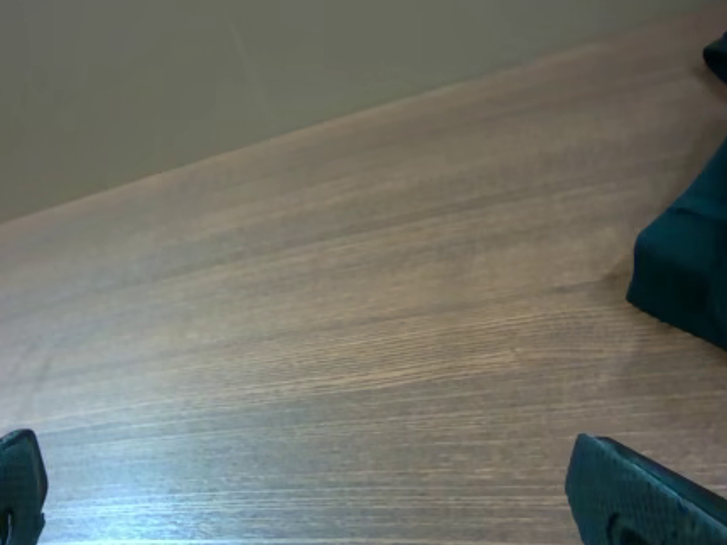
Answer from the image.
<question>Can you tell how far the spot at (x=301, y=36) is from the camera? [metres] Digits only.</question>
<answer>0.551</answer>
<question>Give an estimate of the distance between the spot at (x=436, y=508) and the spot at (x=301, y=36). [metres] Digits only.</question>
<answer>0.470</answer>
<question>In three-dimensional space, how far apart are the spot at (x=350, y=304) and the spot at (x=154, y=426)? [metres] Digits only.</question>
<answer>0.149</answer>
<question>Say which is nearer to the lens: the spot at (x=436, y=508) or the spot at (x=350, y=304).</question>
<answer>spot at (x=436, y=508)</answer>
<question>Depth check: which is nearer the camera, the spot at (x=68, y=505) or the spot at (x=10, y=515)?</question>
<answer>spot at (x=10, y=515)</answer>
